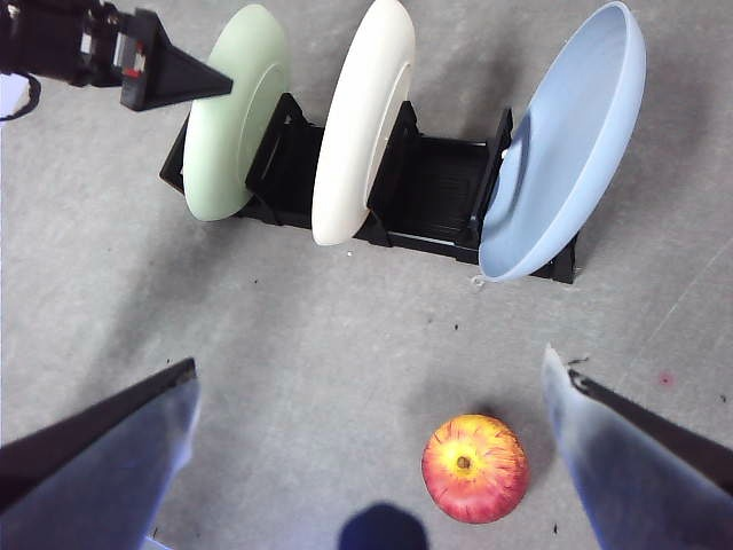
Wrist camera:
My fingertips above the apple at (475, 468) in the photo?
Yep.
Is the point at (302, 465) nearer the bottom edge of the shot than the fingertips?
Yep.
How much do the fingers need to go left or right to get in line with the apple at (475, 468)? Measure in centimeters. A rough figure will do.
Right by 7 centimeters.
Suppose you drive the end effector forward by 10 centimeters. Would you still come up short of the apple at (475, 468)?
Yep.
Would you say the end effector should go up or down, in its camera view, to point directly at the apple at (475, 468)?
Down.
